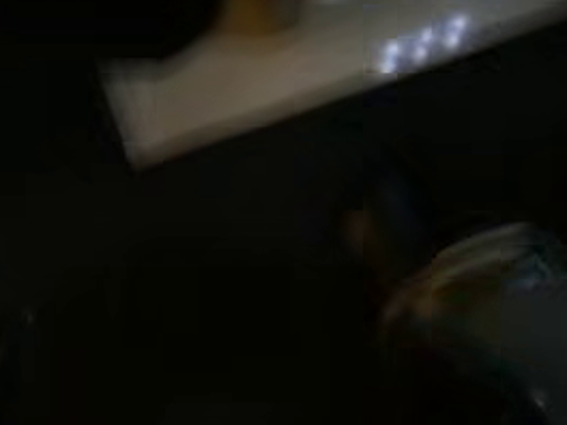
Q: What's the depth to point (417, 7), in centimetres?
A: It's 57.8 centimetres away.
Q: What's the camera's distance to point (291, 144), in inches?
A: It's 23.1 inches away.
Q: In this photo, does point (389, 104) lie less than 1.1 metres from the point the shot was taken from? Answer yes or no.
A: Yes.
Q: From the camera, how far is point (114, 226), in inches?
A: Approximately 23.5 inches.
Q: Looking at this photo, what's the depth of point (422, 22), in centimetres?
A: Around 57.8 centimetres.
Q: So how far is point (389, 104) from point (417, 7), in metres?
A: Looks like 0.063 metres.
